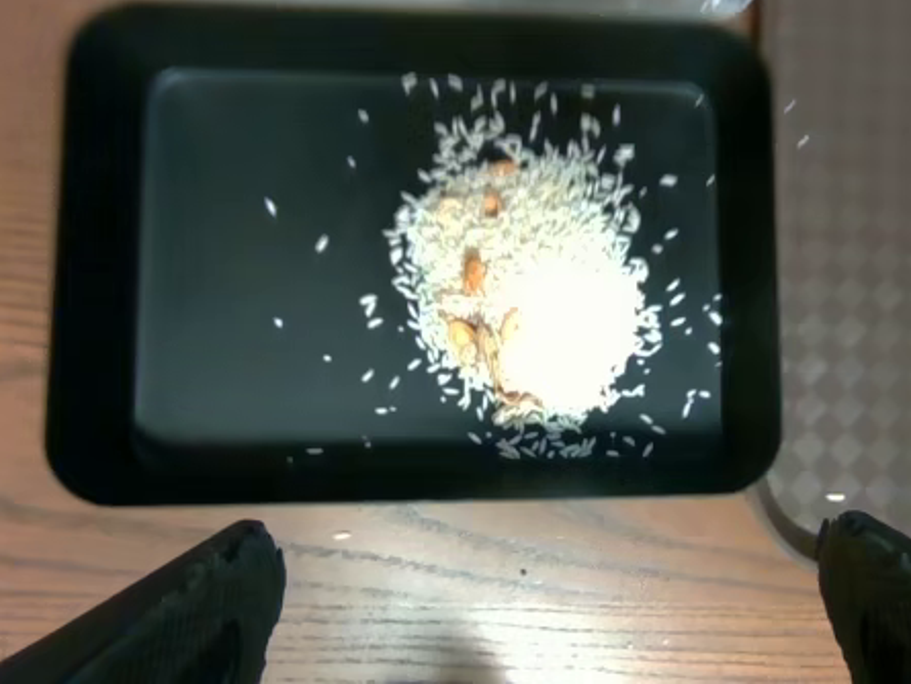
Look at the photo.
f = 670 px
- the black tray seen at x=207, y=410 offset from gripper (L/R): left: 139 mm
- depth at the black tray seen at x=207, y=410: 274 mm
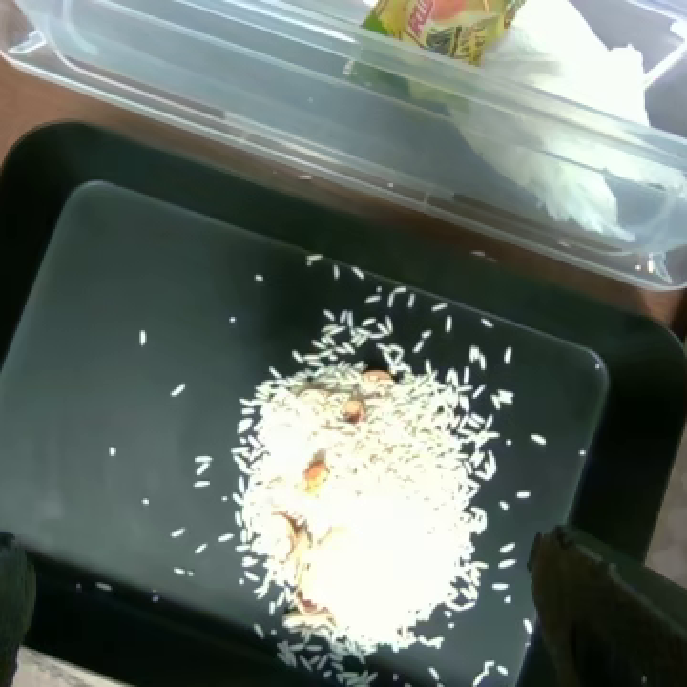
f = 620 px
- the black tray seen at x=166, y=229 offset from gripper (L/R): left: 47 mm
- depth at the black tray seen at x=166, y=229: 268 mm
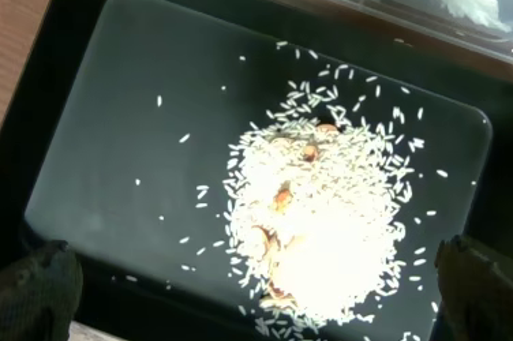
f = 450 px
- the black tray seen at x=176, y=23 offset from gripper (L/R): left: 47 mm
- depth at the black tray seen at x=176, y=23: 268 mm
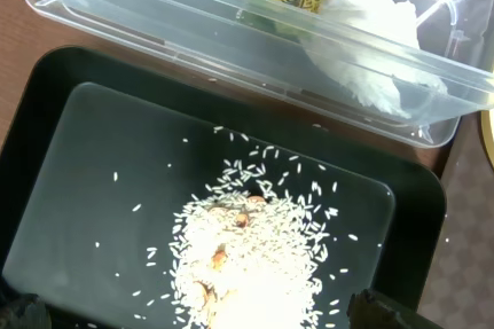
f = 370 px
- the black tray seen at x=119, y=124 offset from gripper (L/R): left: 54 mm
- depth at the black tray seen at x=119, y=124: 267 mm
